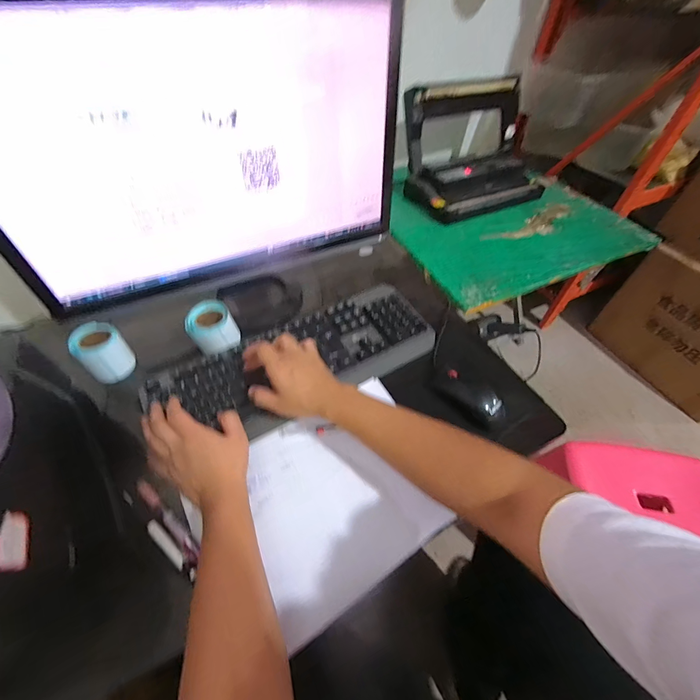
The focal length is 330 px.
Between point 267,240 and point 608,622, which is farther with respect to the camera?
point 267,240

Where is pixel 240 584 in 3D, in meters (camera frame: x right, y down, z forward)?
(-0.089, 0.191, 0.269)

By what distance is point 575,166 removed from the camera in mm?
1028

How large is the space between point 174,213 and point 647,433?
149.1 cm

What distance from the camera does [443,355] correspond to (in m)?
0.519

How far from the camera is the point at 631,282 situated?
3.474 ft

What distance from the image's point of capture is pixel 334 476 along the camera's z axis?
16.04 inches

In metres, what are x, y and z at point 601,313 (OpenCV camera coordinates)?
(0.911, -0.133, 1.197)

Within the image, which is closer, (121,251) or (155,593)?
(155,593)

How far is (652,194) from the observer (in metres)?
1.013

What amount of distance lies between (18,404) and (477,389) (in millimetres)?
511

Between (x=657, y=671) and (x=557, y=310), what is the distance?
4.153 feet

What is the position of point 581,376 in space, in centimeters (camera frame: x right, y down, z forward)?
(86.3, 9.9, 123.0)

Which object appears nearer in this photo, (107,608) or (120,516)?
(107,608)

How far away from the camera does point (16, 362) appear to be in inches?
12.19

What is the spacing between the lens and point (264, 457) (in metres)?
0.419

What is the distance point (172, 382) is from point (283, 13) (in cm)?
46.3

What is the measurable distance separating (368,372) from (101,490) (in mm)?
345

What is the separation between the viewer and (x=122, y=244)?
1.454ft

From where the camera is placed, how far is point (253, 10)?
0.356 meters

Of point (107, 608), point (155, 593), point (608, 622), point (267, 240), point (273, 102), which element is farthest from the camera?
point (267, 240)

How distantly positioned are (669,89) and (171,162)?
1.211 metres

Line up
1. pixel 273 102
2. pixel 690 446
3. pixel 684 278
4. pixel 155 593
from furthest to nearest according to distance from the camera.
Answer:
pixel 690 446, pixel 684 278, pixel 273 102, pixel 155 593
